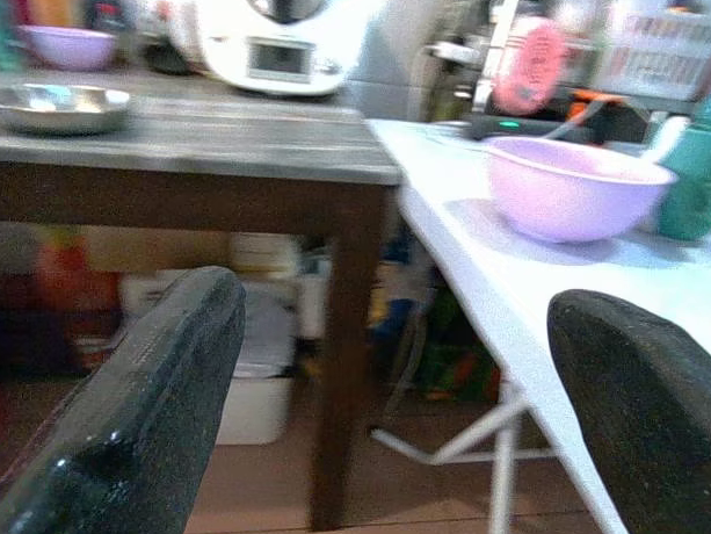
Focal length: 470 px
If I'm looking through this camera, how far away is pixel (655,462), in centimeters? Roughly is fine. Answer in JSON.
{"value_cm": 7}
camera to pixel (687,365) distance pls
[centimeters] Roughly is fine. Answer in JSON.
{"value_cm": 7}
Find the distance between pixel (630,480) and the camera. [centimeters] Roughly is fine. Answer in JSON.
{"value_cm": 7}
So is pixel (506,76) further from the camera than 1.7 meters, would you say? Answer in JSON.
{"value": false}
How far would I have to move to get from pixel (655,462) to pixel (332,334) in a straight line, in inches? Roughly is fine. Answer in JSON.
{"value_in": 24}
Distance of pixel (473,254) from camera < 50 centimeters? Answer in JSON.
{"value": true}
